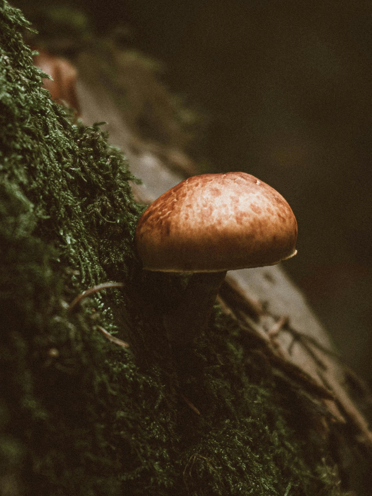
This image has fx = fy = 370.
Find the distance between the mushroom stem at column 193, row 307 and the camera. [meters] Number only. 0.123
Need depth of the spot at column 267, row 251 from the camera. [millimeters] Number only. 103
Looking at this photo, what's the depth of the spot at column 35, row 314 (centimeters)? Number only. 7.6
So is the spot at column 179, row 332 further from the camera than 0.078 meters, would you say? yes
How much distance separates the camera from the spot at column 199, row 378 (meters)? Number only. 0.120
